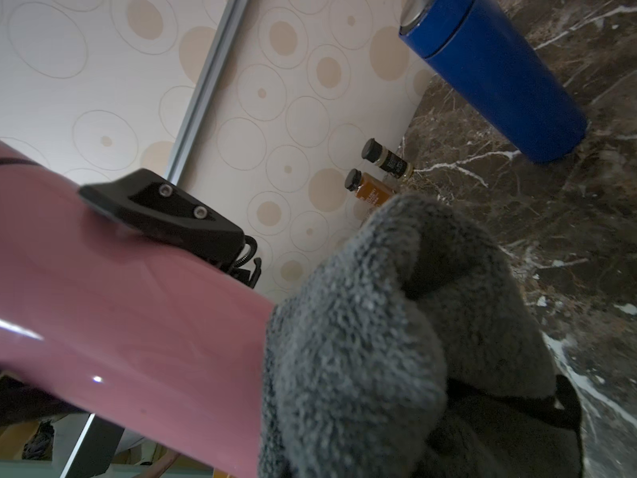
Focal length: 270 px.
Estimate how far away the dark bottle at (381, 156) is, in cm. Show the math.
Physical span ≈ 11.4 cm
Edge pixels: (364, 146), (412, 174)
Span in the image = √((412 - 364)² + (174 - 146)²) = 56 px
Depth = focal length × physical span / span in the image = 270 × 11.4 / 56 = 55.0 cm
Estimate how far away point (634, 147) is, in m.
0.25
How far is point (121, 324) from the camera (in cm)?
8.8
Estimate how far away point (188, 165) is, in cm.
57.6
